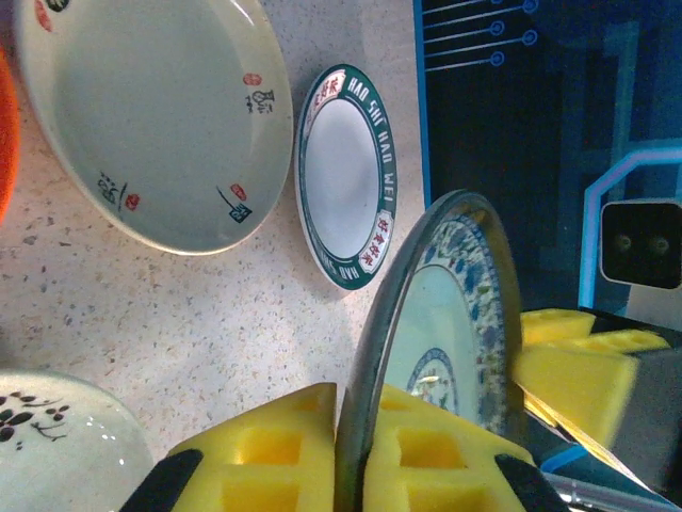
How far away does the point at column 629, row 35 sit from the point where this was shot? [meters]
0.475 m

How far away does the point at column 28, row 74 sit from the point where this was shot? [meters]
0.138 m

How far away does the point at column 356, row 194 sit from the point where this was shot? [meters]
0.376 m

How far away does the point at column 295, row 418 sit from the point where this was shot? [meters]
0.074 m

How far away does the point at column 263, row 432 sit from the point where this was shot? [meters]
0.070 m

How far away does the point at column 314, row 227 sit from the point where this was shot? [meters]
0.311 m

